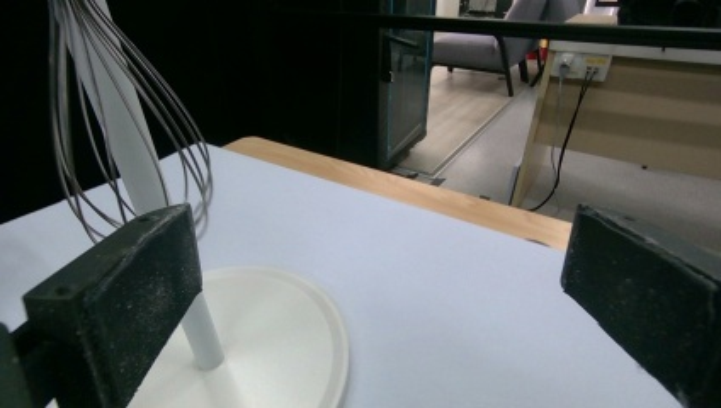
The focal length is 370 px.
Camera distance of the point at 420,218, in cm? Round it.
44

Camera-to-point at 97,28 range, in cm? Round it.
15

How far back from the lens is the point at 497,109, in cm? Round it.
271

